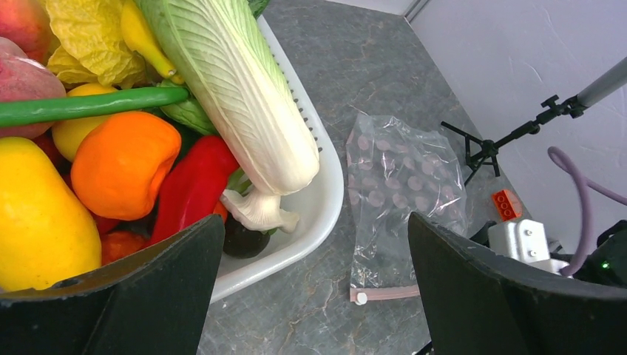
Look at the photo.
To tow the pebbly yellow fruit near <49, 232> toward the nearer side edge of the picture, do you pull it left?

yes

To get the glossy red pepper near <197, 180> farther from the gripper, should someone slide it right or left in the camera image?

left

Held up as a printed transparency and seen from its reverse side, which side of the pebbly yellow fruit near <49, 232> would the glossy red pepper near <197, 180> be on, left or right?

left

